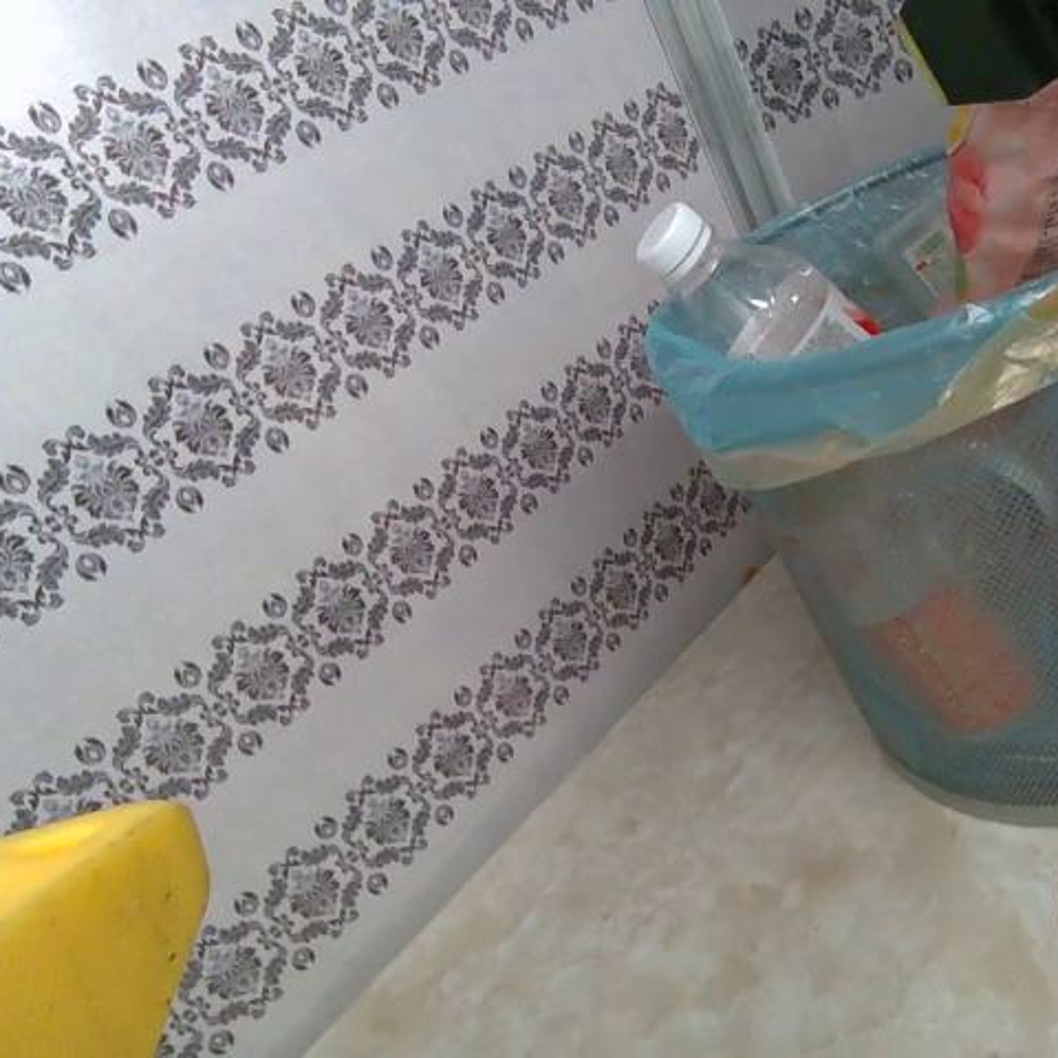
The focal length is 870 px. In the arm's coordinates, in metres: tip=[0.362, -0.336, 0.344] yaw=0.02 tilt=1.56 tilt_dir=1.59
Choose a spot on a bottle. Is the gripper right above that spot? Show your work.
Bottle: at (757, 303)
Going straight down, the gripper lands: below the picture
Offset right in the picture ≈ 0.049 m
Offset up in the picture ≈ 0.330 m
Picture right, in the arm's axes = (cos(yaw), sin(yaw)) = (cos(0.02), sin(0.02)) = (1.000, 0.020)
Picture up, in the arm's axes = (-sin(yaw), cos(yaw)) = (-0.020, 1.000)
Move = offset right × picture right + offset up × picture up = 0.049 × (1.000, 0.020) + 0.330 × (-0.020, 1.000) = (0.042, 0.331) m
Target = tip + move = (0.362, -0.336) + (0.042, 0.331) = (0.404, -0.005) m
Distance to move = √(0.042² + 0.331²) = 0.334 m
Lined up (within 0.02 m)? 0.334 ≥ 0.02, so no
